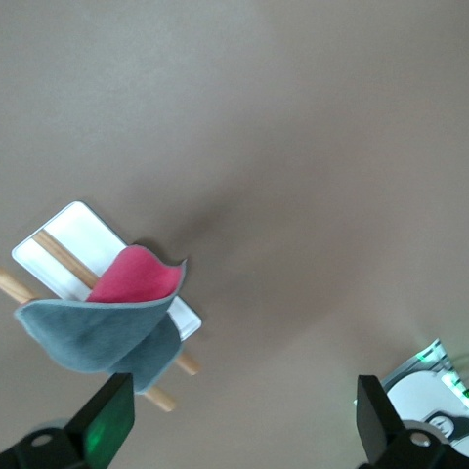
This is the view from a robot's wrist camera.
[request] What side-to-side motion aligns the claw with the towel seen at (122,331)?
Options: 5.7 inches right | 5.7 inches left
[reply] 5.7 inches left
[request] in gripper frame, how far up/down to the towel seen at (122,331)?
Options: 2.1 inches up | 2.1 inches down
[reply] 2.1 inches down
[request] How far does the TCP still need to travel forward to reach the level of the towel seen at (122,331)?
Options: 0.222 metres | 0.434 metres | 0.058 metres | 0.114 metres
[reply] 0.222 metres
